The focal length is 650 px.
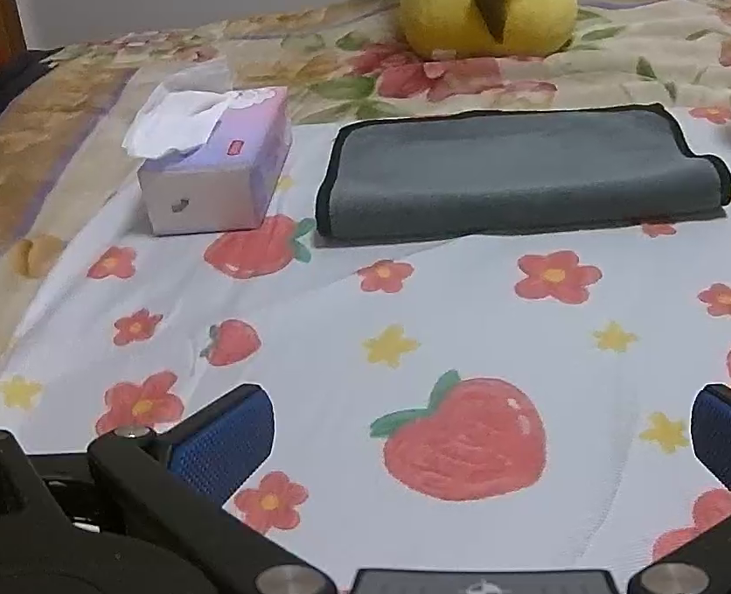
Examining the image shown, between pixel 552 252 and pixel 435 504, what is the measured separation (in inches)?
7.89

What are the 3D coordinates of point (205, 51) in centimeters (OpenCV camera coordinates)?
(-25.1, -35.7, 90.8)

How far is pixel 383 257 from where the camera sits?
422 mm

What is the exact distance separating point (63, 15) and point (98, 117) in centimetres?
130.9

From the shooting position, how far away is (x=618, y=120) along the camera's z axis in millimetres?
533

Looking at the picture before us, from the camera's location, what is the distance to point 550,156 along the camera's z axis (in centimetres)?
48.7

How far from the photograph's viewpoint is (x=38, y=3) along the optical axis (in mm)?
1666

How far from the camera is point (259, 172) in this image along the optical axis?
0.466m

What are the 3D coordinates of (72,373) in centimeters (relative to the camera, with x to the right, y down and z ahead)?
(-17.9, 4.8, 36.5)

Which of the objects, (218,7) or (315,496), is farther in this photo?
(218,7)

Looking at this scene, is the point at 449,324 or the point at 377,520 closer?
the point at 377,520

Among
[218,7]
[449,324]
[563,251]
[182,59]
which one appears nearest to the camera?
[449,324]

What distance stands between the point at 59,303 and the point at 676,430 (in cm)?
38.6

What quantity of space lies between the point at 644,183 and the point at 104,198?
1.540 feet

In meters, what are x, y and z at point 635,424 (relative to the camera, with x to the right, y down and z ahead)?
(0.126, 0.063, 0.288)

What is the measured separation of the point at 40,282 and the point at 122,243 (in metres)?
0.082

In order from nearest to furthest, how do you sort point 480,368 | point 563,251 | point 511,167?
point 480,368, point 563,251, point 511,167

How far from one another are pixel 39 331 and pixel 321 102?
1.383ft

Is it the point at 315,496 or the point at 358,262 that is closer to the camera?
the point at 315,496

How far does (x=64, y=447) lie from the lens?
31.8 centimetres

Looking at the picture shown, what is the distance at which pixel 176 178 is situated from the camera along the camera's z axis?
0.450 metres

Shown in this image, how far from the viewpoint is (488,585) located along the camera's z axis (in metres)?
0.062

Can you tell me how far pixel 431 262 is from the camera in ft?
1.358
